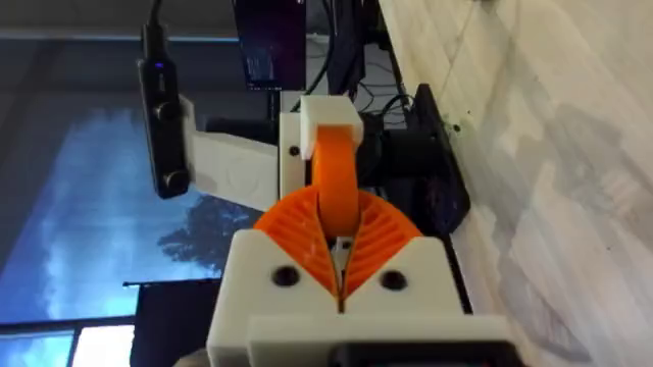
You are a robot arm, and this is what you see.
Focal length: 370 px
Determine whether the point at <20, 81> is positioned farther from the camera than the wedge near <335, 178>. yes
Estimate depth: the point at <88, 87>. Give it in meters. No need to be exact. 2.63 meters from the camera.
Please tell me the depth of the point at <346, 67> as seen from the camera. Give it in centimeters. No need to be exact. The camera is 98 centimeters from the point at <346, 67>.
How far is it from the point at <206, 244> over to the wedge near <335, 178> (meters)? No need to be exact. I'd say 2.46 meters.
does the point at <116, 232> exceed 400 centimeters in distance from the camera no
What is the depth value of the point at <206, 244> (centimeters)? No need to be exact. Close to 246 centimeters.
